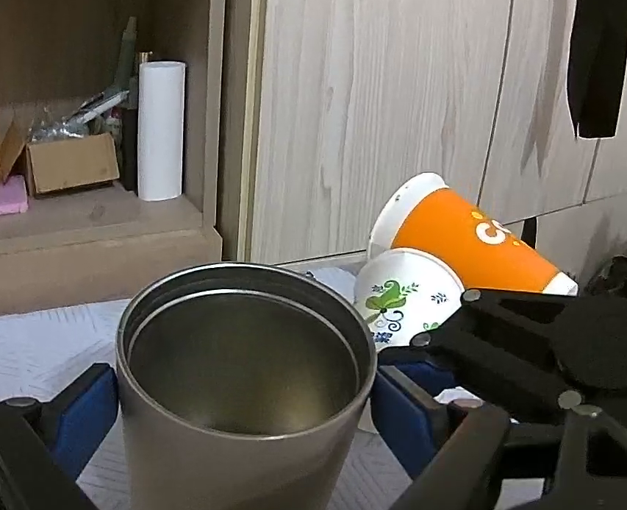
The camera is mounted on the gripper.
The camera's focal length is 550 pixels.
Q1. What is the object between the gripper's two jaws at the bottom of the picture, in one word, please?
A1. Cup

Q2. How much distance separates the camera from the spot at pixel (579,188) (cm)? Leave out the unit.
A2. 99.9

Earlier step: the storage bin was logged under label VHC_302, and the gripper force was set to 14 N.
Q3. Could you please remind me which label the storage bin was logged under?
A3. VHC_302

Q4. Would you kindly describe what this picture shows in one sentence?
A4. A black gripper with blue pads is positioned around a metallic cup on a pale patterned surface, with paper cups behind it and a wooden shelf and pale wood-grain panels in the background.

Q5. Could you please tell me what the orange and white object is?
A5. It is a paper cup lying tilted on its side.

Q6. Depth of the spot at (417,13) from the viewer (cm)? Leave out the unit.
A6. 61.0

Q7. Need depth of the grey-brown metal cup at (240,440) from the camera. Use cm. Leave out the unit.
A7. 11.0

